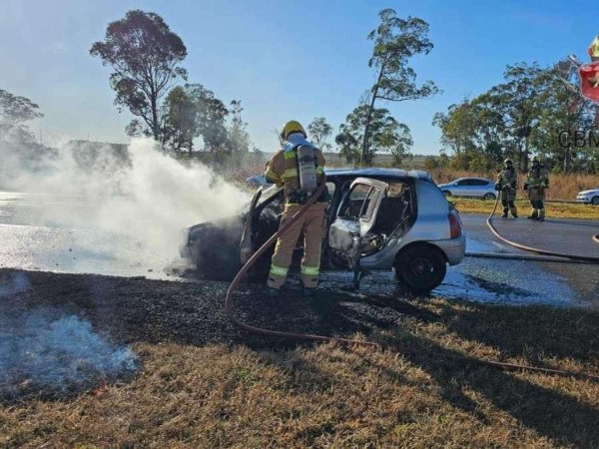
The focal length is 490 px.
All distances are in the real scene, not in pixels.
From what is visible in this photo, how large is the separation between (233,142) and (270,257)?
3159 centimetres

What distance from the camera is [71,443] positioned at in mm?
2491

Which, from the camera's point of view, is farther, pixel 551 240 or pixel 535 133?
pixel 535 133

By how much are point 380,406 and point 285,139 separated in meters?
3.20

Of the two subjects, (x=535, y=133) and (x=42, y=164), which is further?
(x=535, y=133)

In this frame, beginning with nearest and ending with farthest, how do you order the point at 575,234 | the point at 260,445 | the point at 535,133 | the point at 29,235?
the point at 260,445 < the point at 29,235 < the point at 575,234 < the point at 535,133

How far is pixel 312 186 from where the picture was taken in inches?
193

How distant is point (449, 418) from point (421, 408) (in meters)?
0.17

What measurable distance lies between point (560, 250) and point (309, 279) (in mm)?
6042

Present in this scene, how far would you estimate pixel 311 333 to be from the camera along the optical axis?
407cm

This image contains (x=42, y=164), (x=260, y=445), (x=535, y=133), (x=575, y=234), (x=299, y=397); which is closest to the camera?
(x=260, y=445)

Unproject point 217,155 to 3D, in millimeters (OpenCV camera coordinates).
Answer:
(-5932, -5007, 35350)

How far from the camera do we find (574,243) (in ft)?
32.0

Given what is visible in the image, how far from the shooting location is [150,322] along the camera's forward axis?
4208 mm

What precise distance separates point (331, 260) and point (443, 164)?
4126cm

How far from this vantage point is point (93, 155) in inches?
723

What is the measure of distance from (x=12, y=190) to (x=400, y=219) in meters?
20.6

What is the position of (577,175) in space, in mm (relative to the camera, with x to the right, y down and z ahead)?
(19761, -3512, 34048)

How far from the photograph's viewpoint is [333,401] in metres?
2.92

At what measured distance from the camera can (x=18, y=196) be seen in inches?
695

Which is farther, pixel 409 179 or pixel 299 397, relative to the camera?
pixel 409 179

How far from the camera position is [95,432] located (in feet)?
8.41

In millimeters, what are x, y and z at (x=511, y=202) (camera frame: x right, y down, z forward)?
(6455, -683, 14634)
